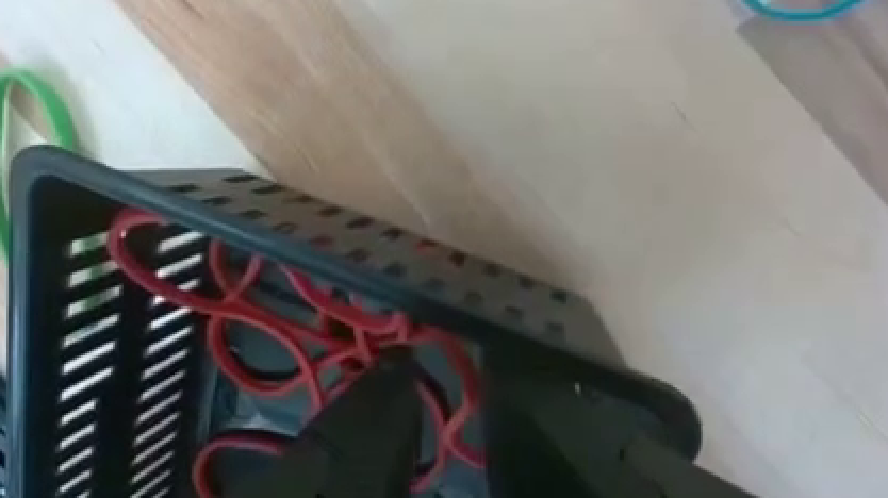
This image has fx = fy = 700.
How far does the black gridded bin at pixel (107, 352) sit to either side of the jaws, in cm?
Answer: Left 6.9 cm
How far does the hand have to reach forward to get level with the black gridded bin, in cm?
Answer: Approx. 3.5 cm
